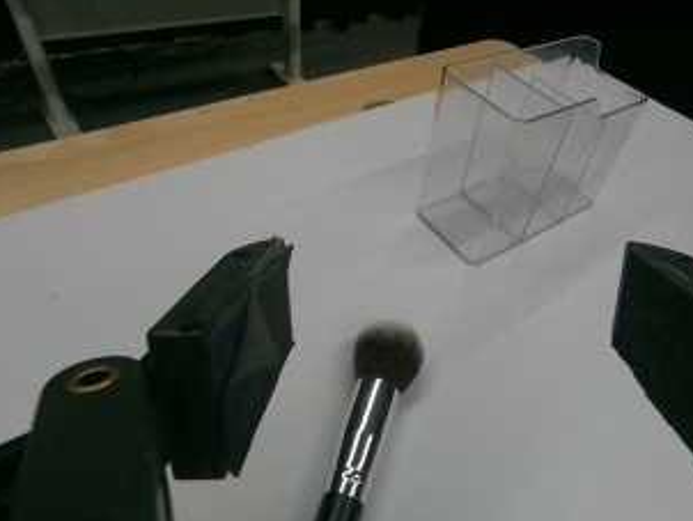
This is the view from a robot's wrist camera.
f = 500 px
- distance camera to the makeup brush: 0.23 metres.
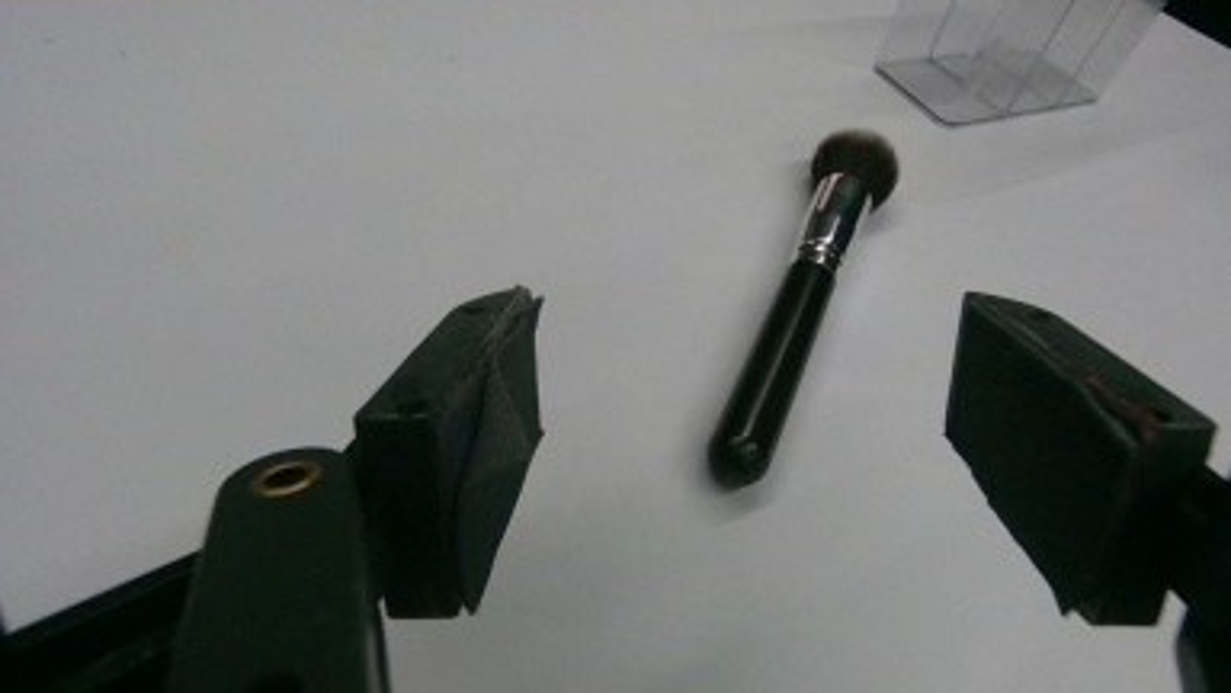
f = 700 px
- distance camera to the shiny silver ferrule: 0.24 metres.
